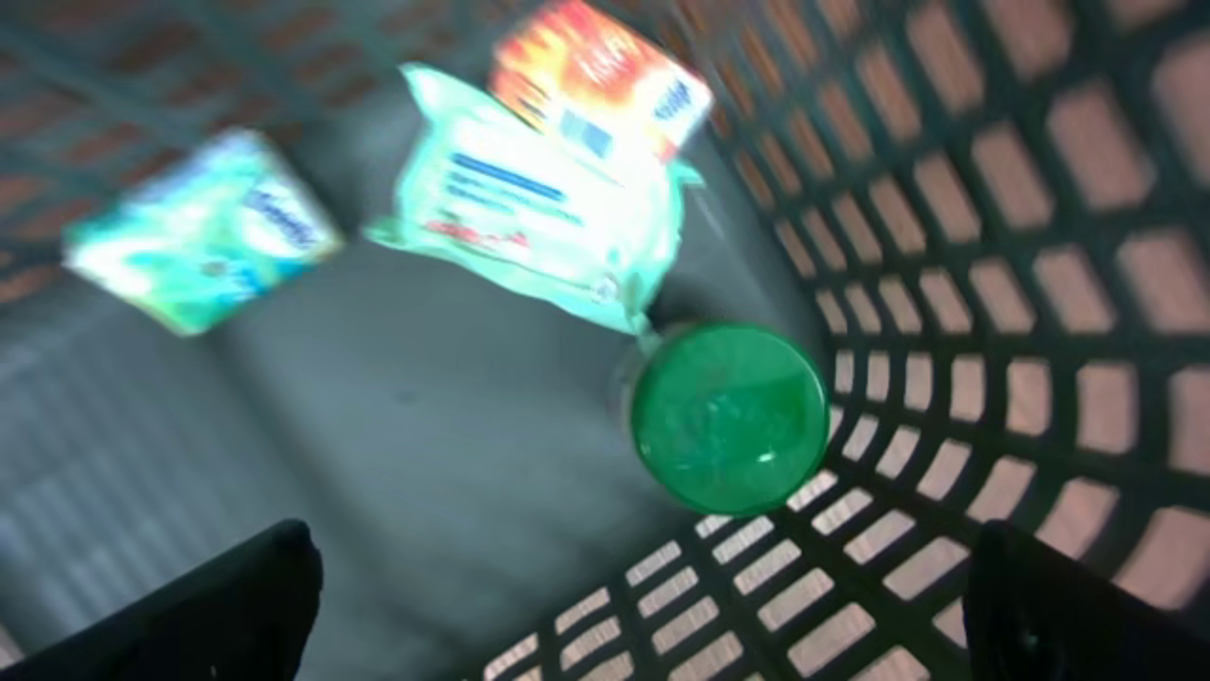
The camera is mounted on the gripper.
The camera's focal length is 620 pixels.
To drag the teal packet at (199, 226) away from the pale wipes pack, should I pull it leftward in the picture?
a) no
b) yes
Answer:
b
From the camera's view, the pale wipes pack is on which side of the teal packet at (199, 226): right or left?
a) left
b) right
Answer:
b
